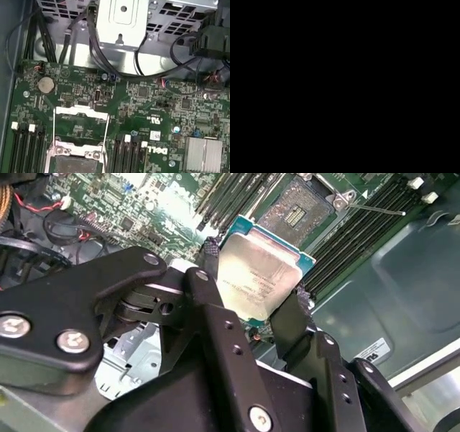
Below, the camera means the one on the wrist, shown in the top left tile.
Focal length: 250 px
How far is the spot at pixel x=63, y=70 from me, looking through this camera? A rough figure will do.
31 cm
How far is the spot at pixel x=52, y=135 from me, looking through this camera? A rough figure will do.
30 cm
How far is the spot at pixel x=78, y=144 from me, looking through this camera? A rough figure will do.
30 cm
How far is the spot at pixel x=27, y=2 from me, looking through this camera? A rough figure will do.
32 cm
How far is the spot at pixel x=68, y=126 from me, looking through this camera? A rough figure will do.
30 cm
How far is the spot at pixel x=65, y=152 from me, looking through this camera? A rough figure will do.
29 cm
